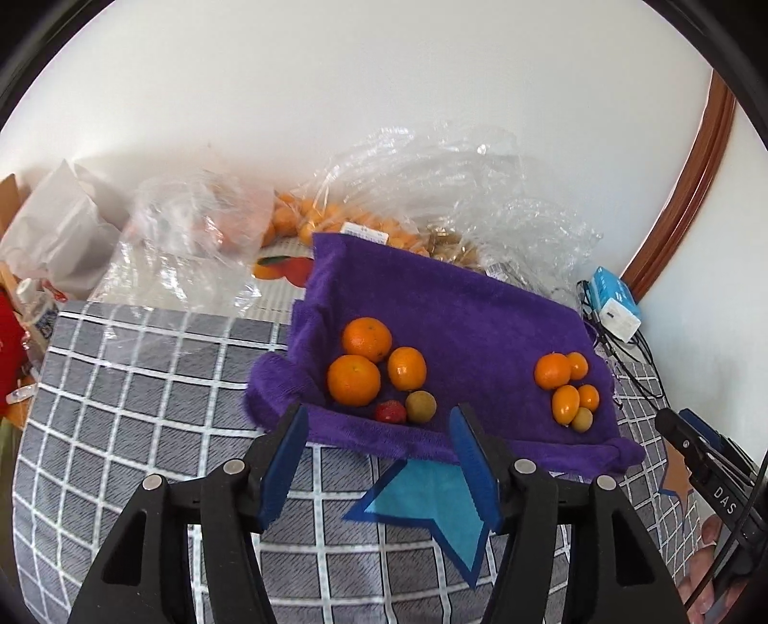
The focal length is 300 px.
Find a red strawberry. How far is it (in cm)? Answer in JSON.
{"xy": [390, 412], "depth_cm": 20.8}
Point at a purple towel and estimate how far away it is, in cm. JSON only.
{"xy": [481, 332], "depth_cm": 31.4}
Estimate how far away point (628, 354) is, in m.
0.391
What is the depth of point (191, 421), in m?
0.181
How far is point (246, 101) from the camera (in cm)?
27.2
